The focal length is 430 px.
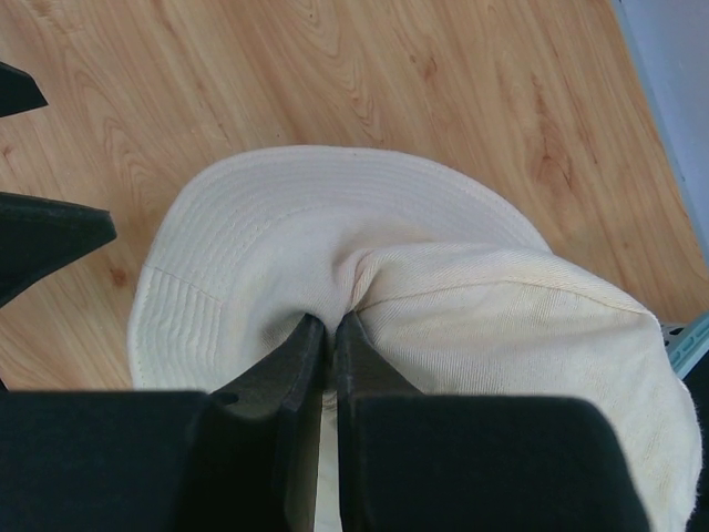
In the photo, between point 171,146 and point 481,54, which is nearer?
point 171,146

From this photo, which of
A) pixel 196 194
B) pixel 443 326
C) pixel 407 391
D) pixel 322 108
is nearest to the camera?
pixel 407 391

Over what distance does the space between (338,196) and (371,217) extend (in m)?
0.017

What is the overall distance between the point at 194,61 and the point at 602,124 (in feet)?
1.426

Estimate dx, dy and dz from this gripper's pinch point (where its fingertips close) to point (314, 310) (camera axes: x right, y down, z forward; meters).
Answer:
(-0.006, -0.004, -0.006)

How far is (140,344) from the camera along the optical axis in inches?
6.96

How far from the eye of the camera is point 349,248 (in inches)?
6.49

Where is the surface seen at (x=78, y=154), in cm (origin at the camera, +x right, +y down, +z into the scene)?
(-22.9, -9.1, 35.7)

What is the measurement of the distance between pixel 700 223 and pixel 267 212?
0.574 m

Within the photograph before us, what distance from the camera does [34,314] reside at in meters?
0.352

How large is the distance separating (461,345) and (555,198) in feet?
1.233

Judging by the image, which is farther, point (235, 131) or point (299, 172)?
point (235, 131)

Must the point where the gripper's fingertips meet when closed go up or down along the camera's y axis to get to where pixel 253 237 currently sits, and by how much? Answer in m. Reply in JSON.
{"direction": "up", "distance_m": 0.030}

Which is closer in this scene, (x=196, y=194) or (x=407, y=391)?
(x=407, y=391)

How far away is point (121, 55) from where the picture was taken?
363mm

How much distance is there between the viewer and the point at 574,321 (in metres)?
0.168

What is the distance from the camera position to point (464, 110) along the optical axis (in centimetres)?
44.1

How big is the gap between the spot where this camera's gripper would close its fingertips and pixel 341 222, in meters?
0.044

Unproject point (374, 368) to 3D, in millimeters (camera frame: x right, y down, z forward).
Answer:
(5, 22, 92)

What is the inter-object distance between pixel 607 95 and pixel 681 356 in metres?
0.322

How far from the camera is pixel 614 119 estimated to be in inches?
19.10

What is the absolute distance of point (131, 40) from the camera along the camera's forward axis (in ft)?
1.195

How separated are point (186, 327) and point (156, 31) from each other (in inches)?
12.45

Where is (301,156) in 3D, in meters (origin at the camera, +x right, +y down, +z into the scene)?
(-0.022, -0.048, 0.194)

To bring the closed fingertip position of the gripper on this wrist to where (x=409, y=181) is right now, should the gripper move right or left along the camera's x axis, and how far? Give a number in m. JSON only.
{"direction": "right", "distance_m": 0.034}

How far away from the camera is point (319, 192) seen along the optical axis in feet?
0.608

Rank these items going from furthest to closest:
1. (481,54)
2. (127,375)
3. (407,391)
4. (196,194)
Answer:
(481,54)
(127,375)
(196,194)
(407,391)
